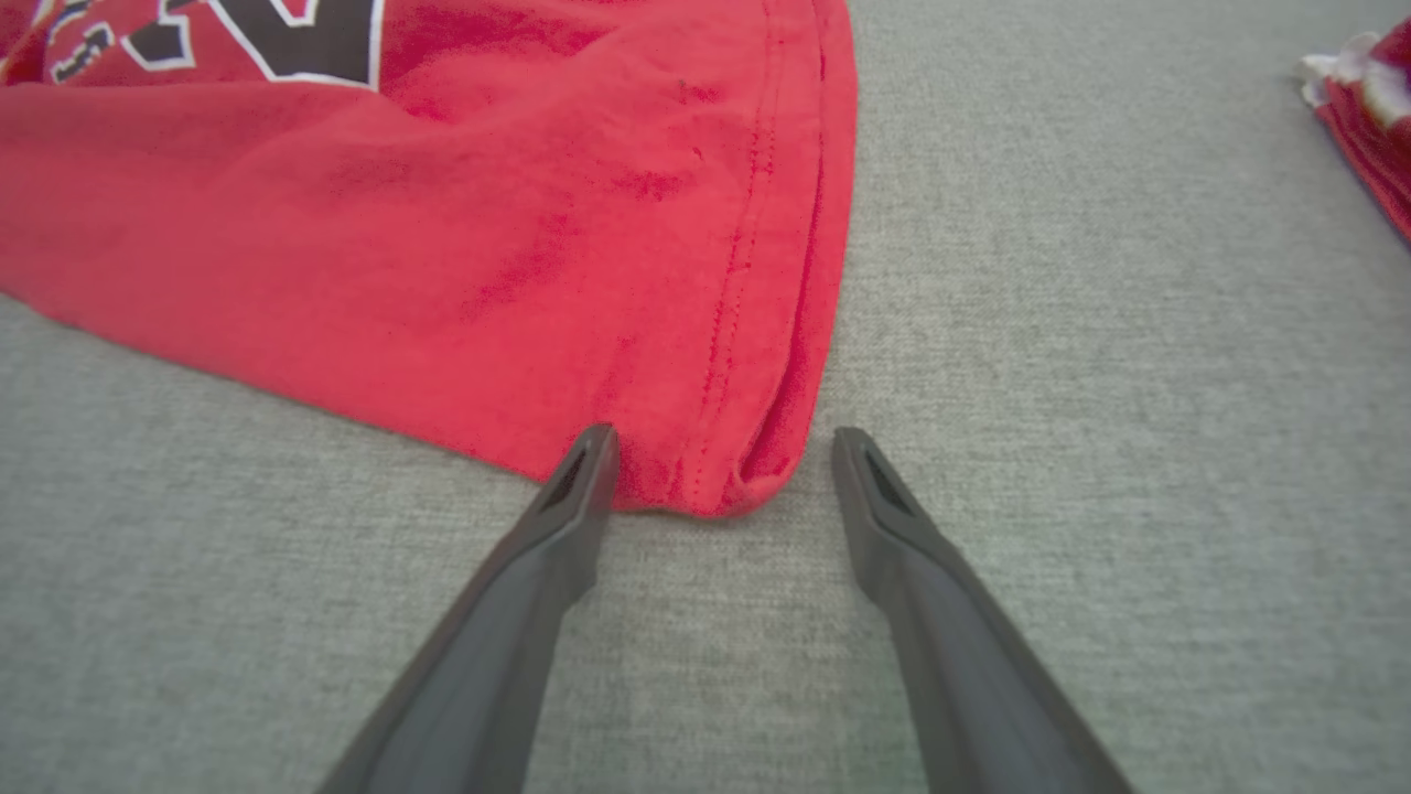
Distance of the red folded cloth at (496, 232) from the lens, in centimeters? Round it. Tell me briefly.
Looks like 13cm.
